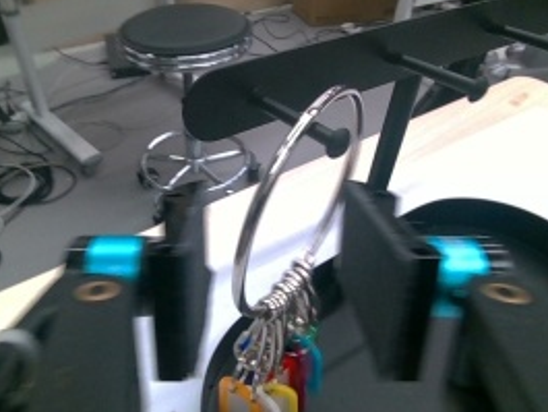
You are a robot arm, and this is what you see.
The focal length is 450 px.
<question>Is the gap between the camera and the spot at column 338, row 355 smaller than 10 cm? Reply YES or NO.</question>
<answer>NO</answer>
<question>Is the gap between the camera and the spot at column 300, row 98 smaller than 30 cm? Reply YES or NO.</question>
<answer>YES</answer>
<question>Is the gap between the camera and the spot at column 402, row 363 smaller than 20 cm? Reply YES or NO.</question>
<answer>YES</answer>
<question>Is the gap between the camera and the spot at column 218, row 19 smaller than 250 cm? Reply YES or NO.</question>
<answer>YES</answer>
